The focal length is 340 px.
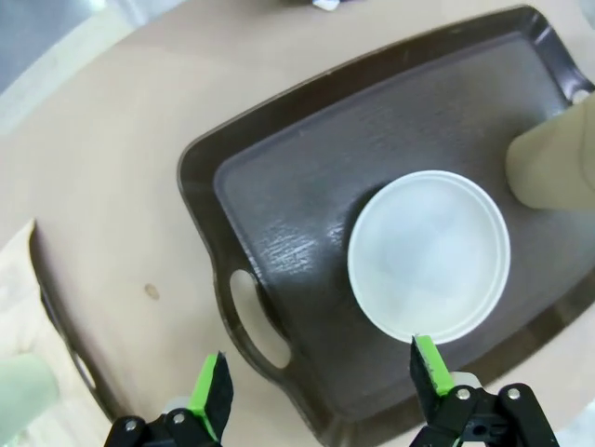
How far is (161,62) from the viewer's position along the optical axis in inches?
9.80

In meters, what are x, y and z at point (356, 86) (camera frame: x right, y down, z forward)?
(0.054, -0.120, 0.261)

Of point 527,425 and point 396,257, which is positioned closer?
point 527,425

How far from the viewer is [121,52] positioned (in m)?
0.245

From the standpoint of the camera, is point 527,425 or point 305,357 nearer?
point 527,425

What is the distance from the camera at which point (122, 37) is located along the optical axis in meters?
0.244

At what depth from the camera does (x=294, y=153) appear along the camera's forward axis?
259 millimetres

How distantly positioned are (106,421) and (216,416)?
0.243 meters

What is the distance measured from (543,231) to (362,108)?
0.226m

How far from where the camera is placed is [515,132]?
0.900ft

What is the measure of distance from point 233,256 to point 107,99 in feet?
0.578

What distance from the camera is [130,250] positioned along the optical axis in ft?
0.836

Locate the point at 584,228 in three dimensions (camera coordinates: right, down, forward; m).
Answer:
(0.336, -0.002, 0.283)

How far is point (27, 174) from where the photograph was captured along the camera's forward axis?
24.3cm

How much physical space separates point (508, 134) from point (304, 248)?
0.228 m

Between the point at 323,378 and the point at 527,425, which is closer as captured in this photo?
the point at 527,425

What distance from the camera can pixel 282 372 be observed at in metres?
0.264

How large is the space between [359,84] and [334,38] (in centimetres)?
4.8

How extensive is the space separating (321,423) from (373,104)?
0.276 m

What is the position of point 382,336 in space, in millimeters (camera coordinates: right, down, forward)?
(77, 90, 271)

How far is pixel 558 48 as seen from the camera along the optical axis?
26.8cm
